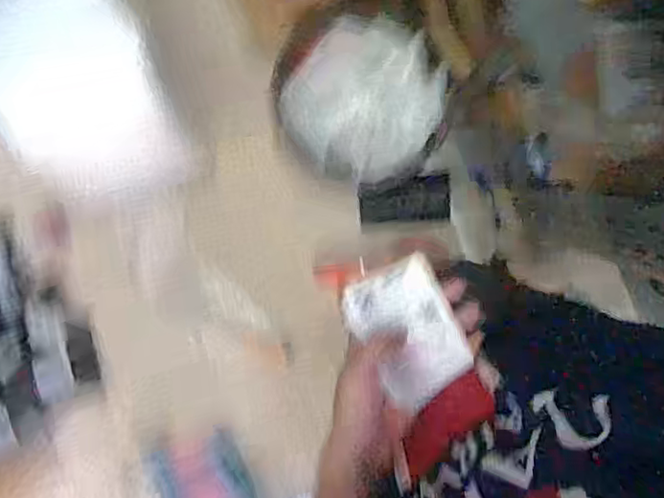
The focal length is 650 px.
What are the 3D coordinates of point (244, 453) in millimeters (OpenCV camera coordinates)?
(-212, 512, 1699)

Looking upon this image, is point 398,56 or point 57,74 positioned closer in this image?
point 398,56

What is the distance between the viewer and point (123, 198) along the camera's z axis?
172.8 centimetres

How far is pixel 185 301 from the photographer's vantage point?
1758 millimetres

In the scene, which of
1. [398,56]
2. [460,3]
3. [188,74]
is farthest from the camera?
[188,74]

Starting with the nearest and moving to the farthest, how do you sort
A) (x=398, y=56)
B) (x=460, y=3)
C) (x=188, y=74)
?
(x=460, y=3)
(x=398, y=56)
(x=188, y=74)

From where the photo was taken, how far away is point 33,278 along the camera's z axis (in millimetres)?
1689

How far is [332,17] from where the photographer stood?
1184mm

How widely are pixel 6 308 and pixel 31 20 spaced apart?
2.209ft

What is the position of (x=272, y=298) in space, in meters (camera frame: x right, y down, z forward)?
(-0.147, 0.125, 1.710)

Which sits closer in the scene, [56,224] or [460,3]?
[460,3]

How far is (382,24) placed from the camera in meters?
1.211

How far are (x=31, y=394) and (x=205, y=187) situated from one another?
64.2cm

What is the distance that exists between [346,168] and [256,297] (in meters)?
0.528

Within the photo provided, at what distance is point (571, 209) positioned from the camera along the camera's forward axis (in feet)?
4.180

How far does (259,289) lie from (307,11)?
778 millimetres

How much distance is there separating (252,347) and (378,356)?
1194mm

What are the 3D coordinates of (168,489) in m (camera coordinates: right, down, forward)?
(-0.401, 0.601, 1.720)

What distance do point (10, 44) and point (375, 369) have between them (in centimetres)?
139.2

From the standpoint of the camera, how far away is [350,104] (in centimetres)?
126.4

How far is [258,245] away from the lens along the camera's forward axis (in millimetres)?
1706

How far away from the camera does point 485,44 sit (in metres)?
1.154

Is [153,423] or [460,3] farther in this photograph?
[153,423]
